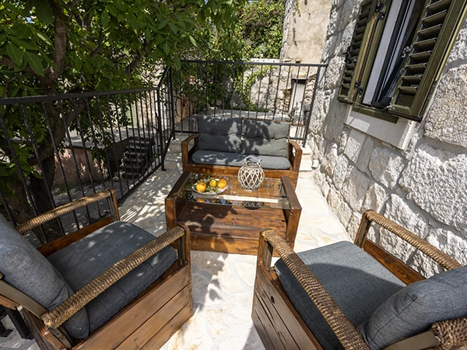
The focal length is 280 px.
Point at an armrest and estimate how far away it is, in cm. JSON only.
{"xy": [114, 274], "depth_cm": 86.9}
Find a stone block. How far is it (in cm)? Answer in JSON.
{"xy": [451, 185], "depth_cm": 118.0}
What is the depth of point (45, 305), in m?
0.75
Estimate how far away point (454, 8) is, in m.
1.19
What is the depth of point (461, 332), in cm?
55.1
